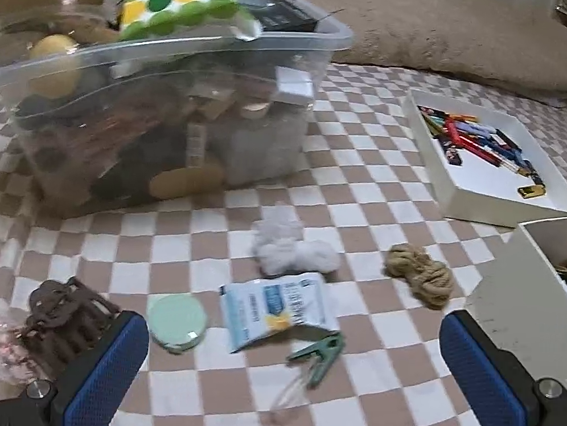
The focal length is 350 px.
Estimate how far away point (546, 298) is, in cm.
21.8
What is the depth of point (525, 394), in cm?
6.1
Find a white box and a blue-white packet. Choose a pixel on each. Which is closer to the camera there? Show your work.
White box: at (520, 302), depth ≈ 24.7 cm
Blue-white packet: at (261, 307), depth ≈ 28.2 cm
Compare the depths: 24.7 < 28.2
Closer: white box
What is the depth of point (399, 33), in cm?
75.3
